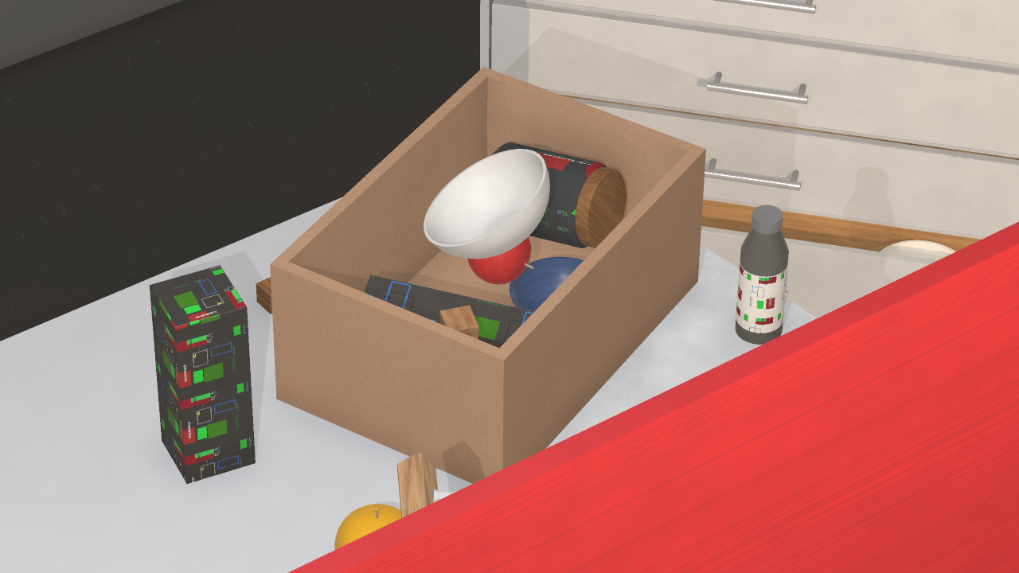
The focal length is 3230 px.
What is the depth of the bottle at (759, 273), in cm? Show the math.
True size ~ 4.6 cm
Opposite edges: (739, 272), (785, 276)
Apparent size = sqrt((785 - 739)**2 + (276 - 272)**2) = 46 px
Depth = focal length * true size / apparent size = 3230 * 4.6 / 46 = 323.0 cm
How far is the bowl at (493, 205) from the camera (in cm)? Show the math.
True size ~ 13.3 cm
Opposite edges: (437, 246), (546, 167)
Apparent size = sqrt((546 - 437)**2 + (246 - 167)**2) = 135 px
Depth = focal length * true size / apparent size = 3230 * 13.3 / 135 = 318.2 cm
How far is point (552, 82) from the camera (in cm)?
429.1
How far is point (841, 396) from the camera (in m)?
2.394
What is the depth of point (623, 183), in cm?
324.4
